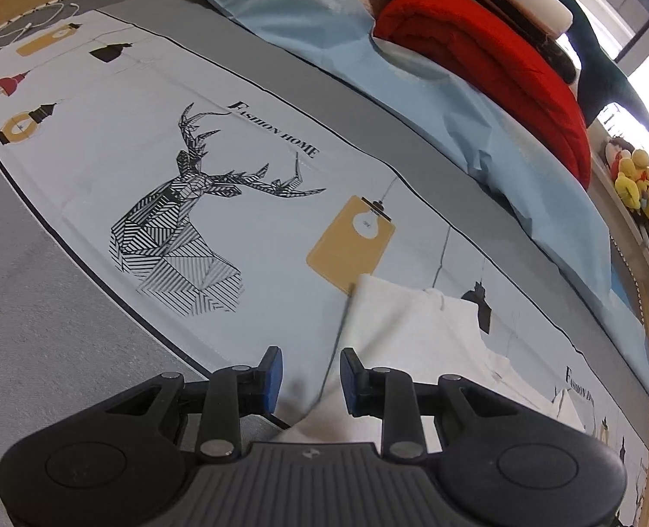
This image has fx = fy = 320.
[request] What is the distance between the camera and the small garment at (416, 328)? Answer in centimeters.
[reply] Roughly 27.6 cm from the viewpoint.
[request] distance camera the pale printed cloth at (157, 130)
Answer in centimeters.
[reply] Roughly 28.9 cm from the viewpoint.
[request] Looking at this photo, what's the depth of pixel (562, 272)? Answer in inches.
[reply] Somewhere near 20.5 in.
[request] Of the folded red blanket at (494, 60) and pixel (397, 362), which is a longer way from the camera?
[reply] The folded red blanket at (494, 60) is further.
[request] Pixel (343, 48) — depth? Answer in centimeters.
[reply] Maybe 50.6 cm.
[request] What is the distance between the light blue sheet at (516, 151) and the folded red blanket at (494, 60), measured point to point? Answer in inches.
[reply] It's about 7.0 in.
